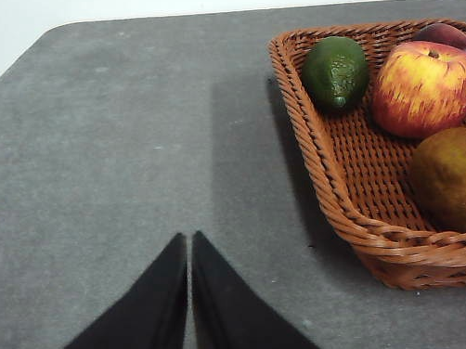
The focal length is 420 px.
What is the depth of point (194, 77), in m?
0.498
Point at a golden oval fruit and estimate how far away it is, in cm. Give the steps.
Pixel: (448, 178)
Edge pixels: (443, 130), (443, 225)
Size in pixels = 225 − 130 = 95 px
Physical size ≈ 5.8 cm
Distance = focal length × physical size ÷ size in pixels = 420 × 5.8 ÷ 95 = 25.6 cm
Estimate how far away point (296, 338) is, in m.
0.072
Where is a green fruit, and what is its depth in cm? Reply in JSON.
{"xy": [335, 71], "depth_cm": 34.8}
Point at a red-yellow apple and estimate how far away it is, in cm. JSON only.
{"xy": [424, 86], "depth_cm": 29.5}
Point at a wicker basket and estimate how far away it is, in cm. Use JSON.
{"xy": [322, 163], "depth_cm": 24.8}
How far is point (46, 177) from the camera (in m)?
0.352
